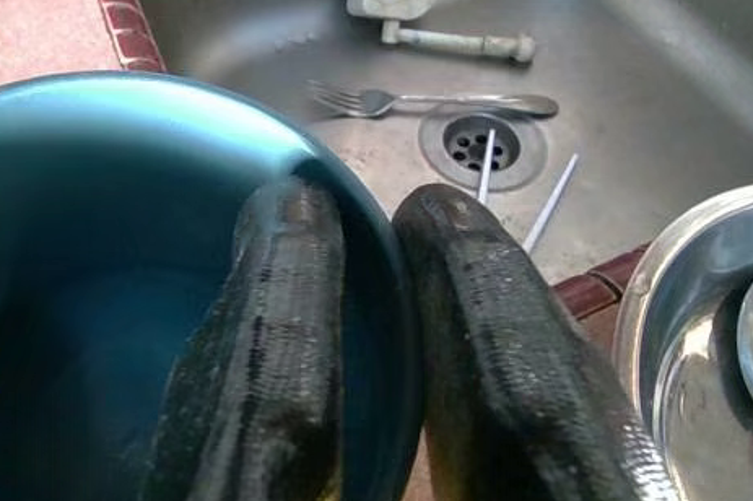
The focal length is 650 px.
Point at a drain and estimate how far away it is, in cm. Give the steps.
Pixel: (452, 134)
Edge pixels: (420, 136), (544, 163)
Apparent size = √((544 - 420)² + (163 - 136)²) = 127 px
Real size ≈ 8.4 cm
Distance = focal length · real size / apparent size = 650 · 8.4 / 127 = 43.0 cm
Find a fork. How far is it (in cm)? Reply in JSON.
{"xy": [366, 103], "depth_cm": 45.9}
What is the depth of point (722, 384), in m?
0.17
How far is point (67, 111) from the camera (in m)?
0.09
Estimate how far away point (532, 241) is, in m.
0.40
